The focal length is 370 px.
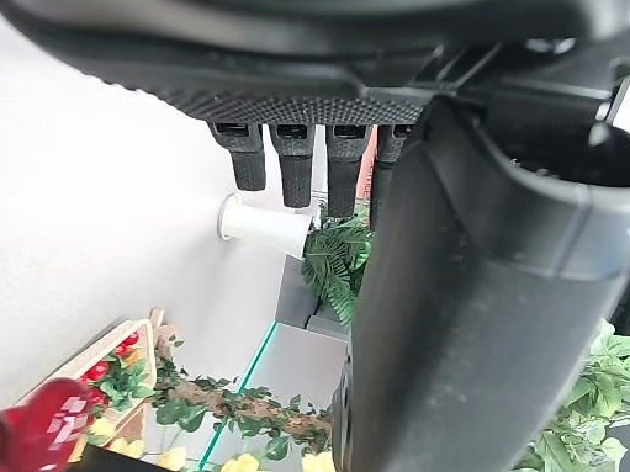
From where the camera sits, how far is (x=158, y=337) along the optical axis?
4.890 ft

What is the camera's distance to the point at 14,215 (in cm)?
82.3

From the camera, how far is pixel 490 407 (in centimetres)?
6.7

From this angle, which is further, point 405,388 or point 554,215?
point 405,388

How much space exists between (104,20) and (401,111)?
0.051m

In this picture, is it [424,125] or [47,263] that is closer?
[424,125]

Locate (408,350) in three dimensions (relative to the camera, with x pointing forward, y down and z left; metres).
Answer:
(0.071, 0.022, -0.018)

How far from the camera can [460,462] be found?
2.91 inches

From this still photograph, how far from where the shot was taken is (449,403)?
0.070 m

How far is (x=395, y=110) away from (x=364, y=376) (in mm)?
56

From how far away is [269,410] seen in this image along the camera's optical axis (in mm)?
1303

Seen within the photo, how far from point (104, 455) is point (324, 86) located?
38.3 cm

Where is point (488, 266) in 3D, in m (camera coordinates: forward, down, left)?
(0.057, 0.005, -0.026)

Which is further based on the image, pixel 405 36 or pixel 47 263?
pixel 47 263

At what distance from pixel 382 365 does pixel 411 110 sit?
0.167 feet

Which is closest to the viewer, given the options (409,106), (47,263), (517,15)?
(517,15)

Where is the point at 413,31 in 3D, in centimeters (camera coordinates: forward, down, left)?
(5.1, -2.7, -1.3)

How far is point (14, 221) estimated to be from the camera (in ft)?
2.711

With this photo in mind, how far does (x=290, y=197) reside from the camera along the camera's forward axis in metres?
0.186

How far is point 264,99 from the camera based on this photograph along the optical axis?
0.075 m

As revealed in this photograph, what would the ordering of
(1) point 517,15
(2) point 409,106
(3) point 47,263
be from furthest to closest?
(3) point 47,263
(2) point 409,106
(1) point 517,15

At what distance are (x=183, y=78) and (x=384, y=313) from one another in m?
0.055
